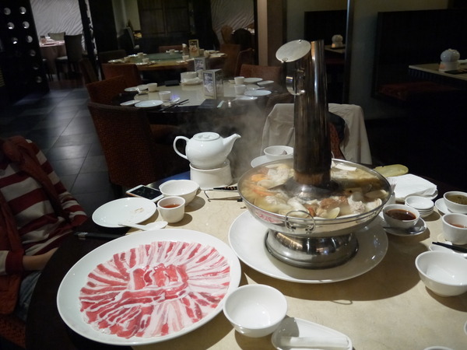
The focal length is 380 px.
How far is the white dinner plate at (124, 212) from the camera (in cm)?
104.0
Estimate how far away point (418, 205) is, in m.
1.020
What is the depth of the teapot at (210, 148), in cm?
127.0
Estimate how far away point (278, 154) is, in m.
1.320
